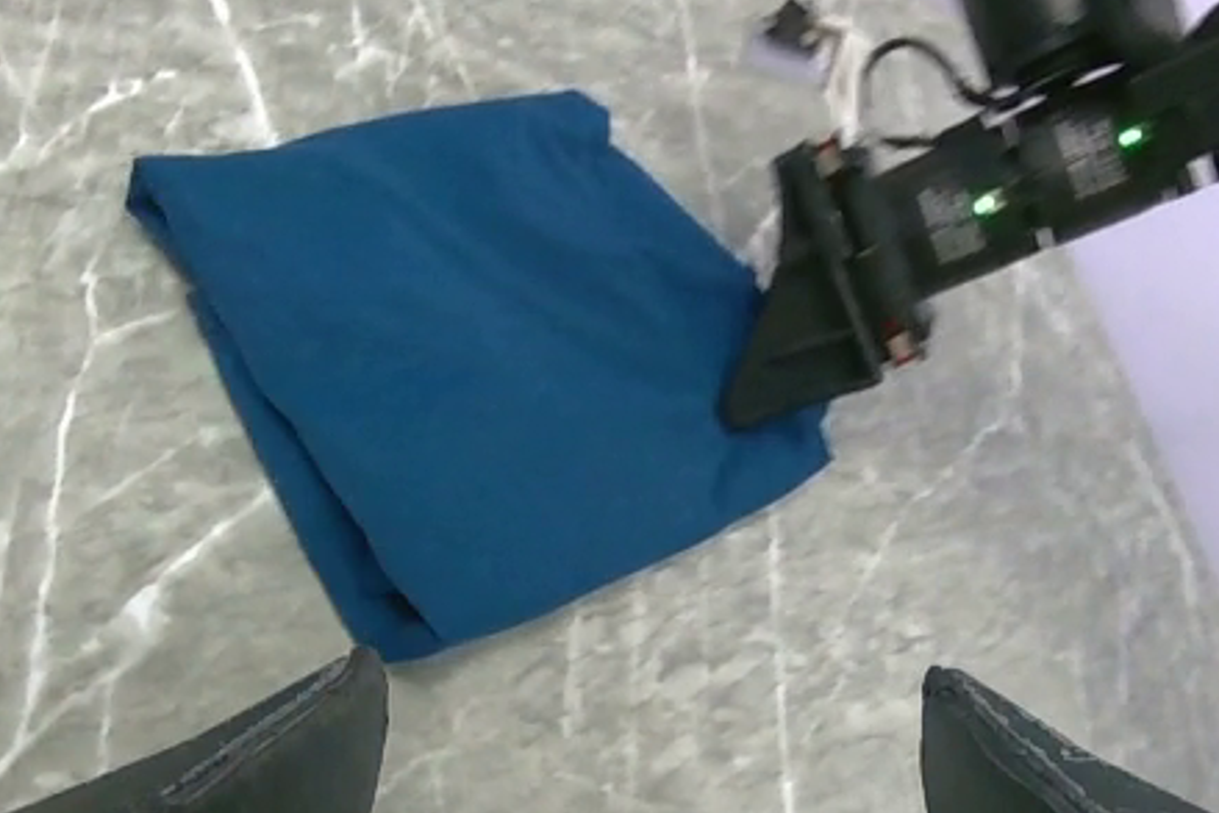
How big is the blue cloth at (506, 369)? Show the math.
Real size ≈ 21.5 cm
Endpoints: (379, 121), (613, 578)
Apparent size = sqrt((613 - 379)^2 + (578 - 121)^2) = 513 px
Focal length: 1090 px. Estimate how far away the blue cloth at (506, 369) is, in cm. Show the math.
Depth = focal length * real size / apparent size = 1090 * 21.5 / 513 = 45.7 cm
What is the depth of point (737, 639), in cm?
47.2
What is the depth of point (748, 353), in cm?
48.0
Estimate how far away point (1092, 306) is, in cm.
83.2
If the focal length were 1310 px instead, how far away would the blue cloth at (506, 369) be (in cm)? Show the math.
Depth = focal length * real size / apparent size = 1310 * 21.5 / 513 = 54.9 cm
